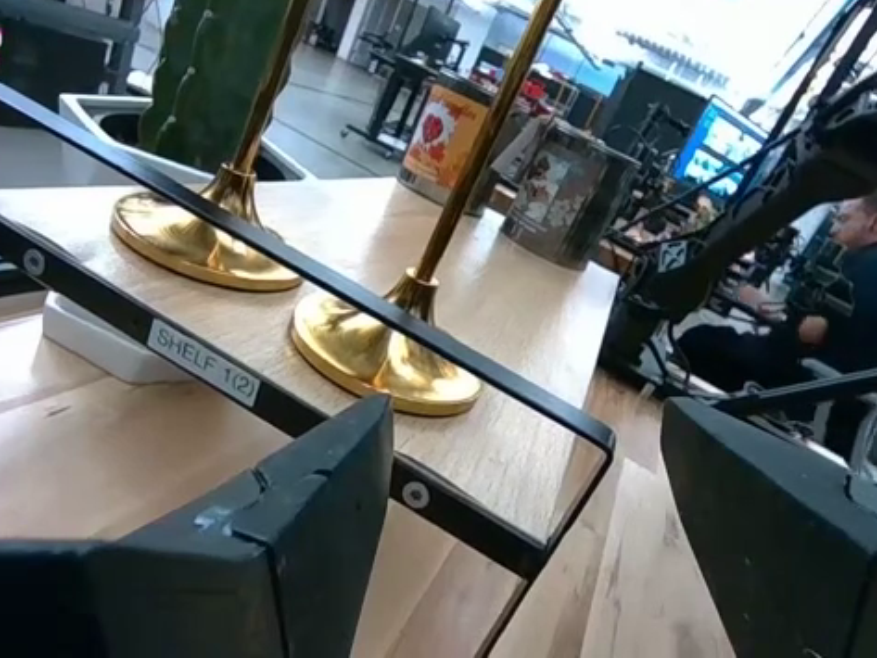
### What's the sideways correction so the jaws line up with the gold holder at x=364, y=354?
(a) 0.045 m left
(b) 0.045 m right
a

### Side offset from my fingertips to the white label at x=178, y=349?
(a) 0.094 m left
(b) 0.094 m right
a

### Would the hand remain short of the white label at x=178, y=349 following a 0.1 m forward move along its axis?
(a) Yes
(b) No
b

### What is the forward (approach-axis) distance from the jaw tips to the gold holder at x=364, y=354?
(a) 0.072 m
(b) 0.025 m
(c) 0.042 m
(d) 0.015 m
a

